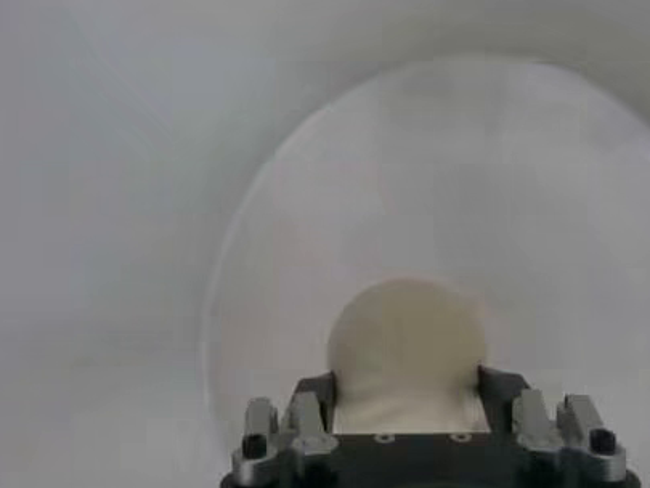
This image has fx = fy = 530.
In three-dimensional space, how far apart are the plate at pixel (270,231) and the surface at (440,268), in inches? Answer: 3.8 inches.
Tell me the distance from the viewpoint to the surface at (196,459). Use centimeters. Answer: 29.3 centimeters.
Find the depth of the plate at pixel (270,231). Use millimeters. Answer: 284 millimeters.
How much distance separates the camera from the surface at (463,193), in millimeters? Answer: 296 millimeters.
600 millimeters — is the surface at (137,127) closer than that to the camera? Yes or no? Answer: Yes.
